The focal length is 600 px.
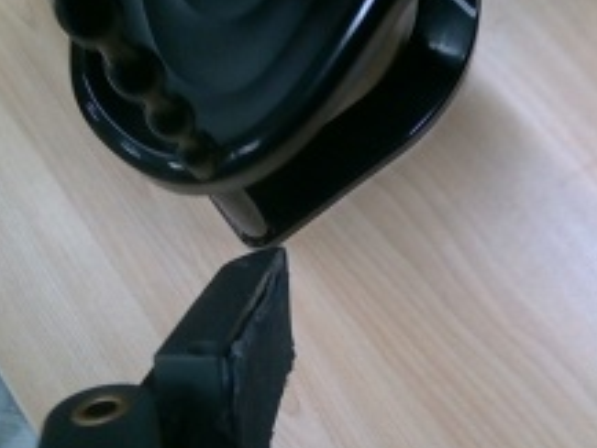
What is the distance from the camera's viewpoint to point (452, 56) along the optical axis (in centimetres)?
35.6

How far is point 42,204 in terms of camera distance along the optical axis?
0.383 meters

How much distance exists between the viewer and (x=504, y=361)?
1.016 feet

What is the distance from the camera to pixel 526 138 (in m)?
0.343

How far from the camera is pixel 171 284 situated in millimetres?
355

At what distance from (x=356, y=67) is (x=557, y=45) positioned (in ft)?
0.662

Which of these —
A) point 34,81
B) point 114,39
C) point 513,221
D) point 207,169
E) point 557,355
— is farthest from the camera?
point 34,81

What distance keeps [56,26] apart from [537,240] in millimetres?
334

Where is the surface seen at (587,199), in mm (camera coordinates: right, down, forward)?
(167, -15, 326)

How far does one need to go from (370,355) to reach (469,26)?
207 millimetres

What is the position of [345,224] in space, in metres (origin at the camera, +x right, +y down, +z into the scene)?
(0.028, 0.000, 0.348)

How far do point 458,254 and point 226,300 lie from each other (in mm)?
266

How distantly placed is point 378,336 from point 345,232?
0.063 m

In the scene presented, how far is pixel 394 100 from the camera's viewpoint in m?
0.354

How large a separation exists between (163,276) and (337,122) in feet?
0.438

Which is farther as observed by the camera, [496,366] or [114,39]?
[496,366]

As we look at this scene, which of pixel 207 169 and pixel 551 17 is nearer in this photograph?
pixel 207 169

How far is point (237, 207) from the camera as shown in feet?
0.983

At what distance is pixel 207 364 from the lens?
7.0cm

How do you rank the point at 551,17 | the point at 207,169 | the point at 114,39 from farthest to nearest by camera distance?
the point at 551,17 → the point at 207,169 → the point at 114,39

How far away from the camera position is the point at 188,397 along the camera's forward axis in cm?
7.1

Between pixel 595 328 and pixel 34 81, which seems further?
pixel 34 81

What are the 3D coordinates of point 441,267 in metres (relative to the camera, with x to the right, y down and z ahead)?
(0.081, 0.025, 0.331)
